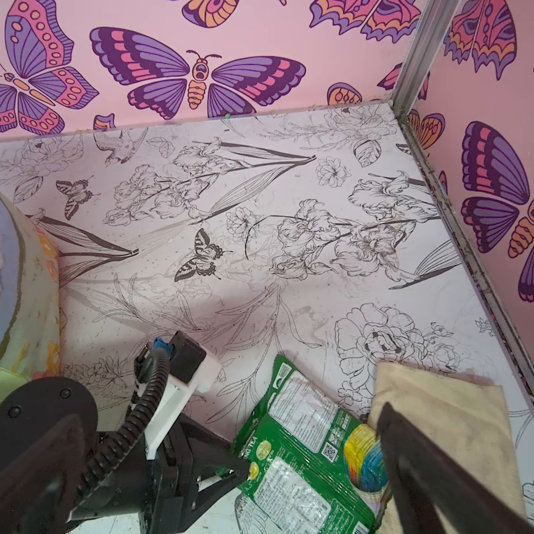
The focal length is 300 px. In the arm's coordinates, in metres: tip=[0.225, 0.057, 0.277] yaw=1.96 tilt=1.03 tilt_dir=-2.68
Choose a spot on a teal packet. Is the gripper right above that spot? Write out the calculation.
Teal packet: pixel (319, 479)
Spot straight below the gripper: (258, 455)
Error right in the picture ≈ 0.056 m
Error up in the picture ≈ -0.018 m
Picture right, in the arm's axes = (cos(yaw), sin(yaw)) = (cos(1.96), sin(1.96)) = (-0.379, 0.925)
Picture up, in the arm's axes = (-sin(yaw), cos(yaw)) = (-0.925, -0.379)
Move = error right × picture right + error up × picture up = 0.056 × (-0.379, 0.925) + (-0.018) × (-0.925, -0.379) = (-0.005, 0.059) m
Goal = tip + move = (0.225, 0.057) + (-0.005, 0.059) = (0.220, 0.116) m
Length of the move = √((-0.005)² + 0.059²) = 0.059 m
Lined up (within 0.02 m)? 0.059 ≥ 0.02, so no
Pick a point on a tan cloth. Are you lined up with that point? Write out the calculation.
Tan cloth: pixel (455, 410)
Spot straight below the gripper: (258, 455)
Error right in the picture ≈ 0.209 m
Error up in the picture ≈ 0.040 m
Picture right, in the arm's axes = (cos(yaw), sin(yaw)) = (cos(1.96), sin(1.96)) = (-0.379, 0.925)
Picture up, in the arm's axes = (-sin(yaw), cos(yaw)) = (-0.925, -0.379)
Move = error right × picture right + error up × picture up = 0.209 × (-0.379, 0.925) + 0.040 × (-0.925, -0.379) = (-0.116, 0.178) m
Goal = tip + move = (0.225, 0.057) + (-0.116, 0.178) = (0.109, 0.235) m
Length of the move = √((-0.116)² + 0.178²) = 0.212 m
Lined up (within 0.02 m)? 0.212 ≥ 0.02, so no
